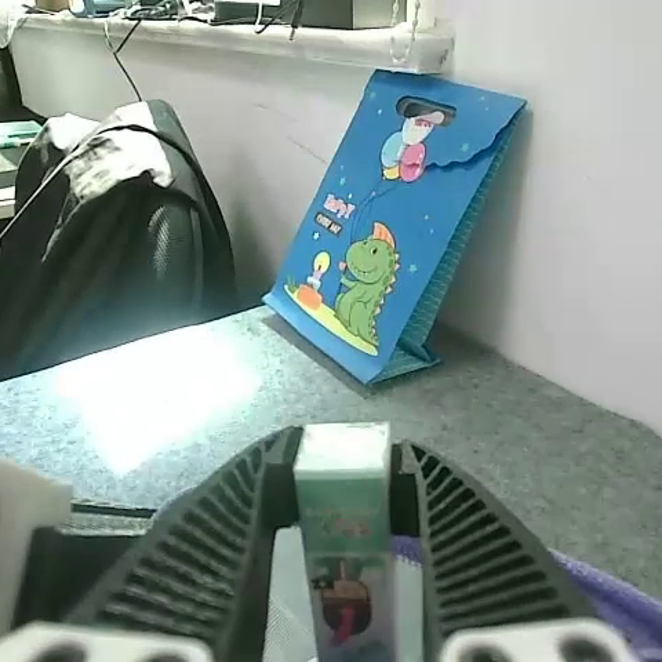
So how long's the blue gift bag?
265 mm
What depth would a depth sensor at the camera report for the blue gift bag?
557 mm
